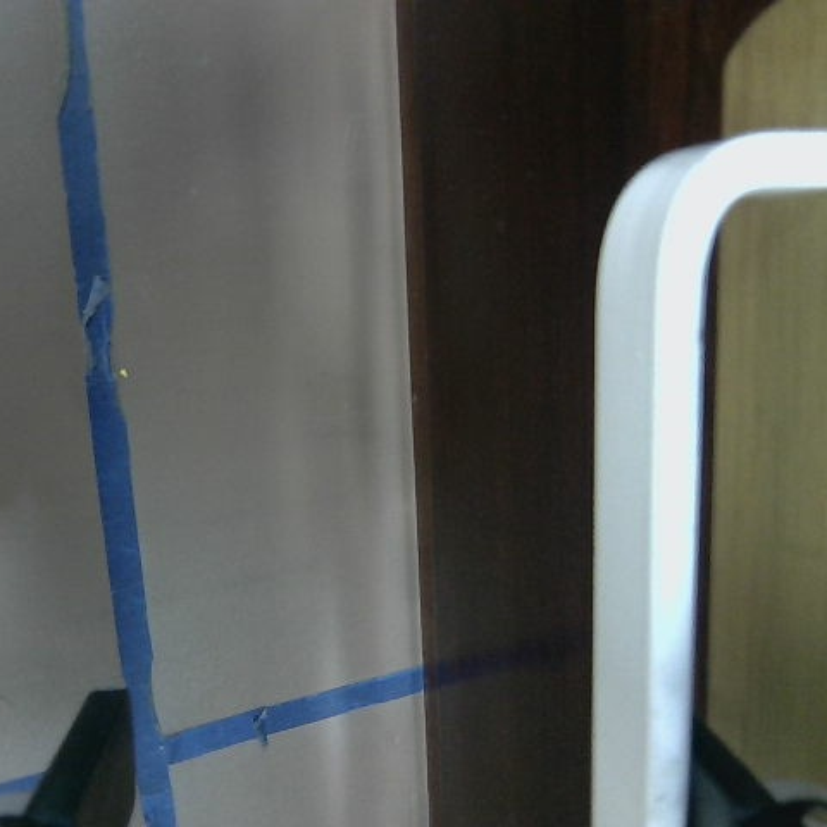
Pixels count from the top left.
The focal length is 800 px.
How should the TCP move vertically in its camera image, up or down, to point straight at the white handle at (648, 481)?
Up
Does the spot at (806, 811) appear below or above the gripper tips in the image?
Below
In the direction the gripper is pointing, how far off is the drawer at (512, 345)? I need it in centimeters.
5.5 centimetres
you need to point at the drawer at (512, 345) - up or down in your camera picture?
Up
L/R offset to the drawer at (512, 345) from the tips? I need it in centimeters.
4.1 centimetres to the right
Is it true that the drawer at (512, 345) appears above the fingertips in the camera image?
Yes
